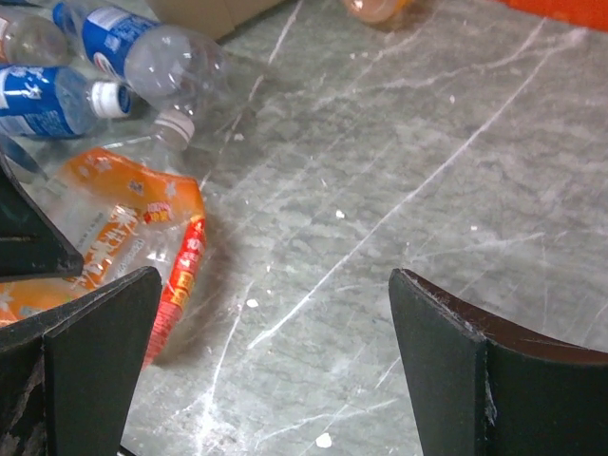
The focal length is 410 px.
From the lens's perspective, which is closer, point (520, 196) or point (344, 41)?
point (520, 196)

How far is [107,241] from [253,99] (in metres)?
0.174

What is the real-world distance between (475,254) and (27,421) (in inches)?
11.16

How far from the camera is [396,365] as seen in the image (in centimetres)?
28.4

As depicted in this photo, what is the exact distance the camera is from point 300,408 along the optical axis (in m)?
0.285

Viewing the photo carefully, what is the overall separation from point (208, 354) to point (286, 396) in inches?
2.58

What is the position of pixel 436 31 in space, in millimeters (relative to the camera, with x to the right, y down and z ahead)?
(113, -168, 354)

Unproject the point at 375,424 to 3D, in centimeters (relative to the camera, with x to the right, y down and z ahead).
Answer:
(4.8, 13.1, 27.6)

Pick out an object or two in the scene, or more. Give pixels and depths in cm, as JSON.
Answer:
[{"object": "table", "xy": [450, 142], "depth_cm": 32.4}, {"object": "blue-labelled bottles", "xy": [127, 43], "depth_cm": 31.4}]

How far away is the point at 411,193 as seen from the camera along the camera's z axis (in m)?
0.317

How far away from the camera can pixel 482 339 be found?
82 millimetres

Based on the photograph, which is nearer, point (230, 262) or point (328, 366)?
point (328, 366)

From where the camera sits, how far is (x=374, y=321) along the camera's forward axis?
0.965 ft

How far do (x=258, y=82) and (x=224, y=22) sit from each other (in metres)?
0.060

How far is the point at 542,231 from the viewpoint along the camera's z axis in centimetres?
29.5

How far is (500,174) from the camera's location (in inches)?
12.24

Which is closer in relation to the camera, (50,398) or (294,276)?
(50,398)

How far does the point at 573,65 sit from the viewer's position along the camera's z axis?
1.073 feet
